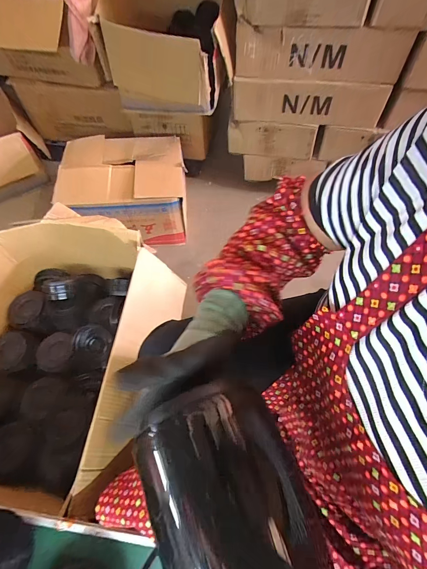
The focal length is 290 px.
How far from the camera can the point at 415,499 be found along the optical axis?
0.219 metres

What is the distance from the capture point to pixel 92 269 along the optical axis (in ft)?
3.258

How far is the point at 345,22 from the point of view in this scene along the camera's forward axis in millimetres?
1099

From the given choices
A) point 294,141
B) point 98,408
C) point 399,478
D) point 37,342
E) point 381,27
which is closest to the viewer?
point 399,478

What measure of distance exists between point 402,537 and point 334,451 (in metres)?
0.092

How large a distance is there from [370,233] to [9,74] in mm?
2181

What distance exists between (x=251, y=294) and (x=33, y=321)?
85.6cm

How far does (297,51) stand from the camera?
1.178 m

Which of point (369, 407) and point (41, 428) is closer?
point (369, 407)

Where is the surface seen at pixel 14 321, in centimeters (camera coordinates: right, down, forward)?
(-60.7, 11.3, 88.0)

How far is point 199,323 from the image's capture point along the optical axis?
0.971ft

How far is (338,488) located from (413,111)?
1.513 metres

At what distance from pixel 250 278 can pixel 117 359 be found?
0.439 meters

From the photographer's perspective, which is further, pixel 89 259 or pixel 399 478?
pixel 89 259

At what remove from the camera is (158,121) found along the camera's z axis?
159.8 cm

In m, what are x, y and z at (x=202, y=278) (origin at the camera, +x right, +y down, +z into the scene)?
(-0.013, -0.007, 0.335)

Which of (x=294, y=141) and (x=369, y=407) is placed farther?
(x=294, y=141)

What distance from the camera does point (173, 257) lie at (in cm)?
163.6

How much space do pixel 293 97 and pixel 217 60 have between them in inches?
14.60

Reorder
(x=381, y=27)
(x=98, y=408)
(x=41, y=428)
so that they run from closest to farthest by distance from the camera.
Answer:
(x=98, y=408) < (x=41, y=428) < (x=381, y=27)

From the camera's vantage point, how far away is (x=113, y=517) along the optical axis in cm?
40.9

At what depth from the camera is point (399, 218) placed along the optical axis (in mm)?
241

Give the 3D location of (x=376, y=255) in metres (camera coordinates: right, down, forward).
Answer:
(0.147, -0.026, 0.261)
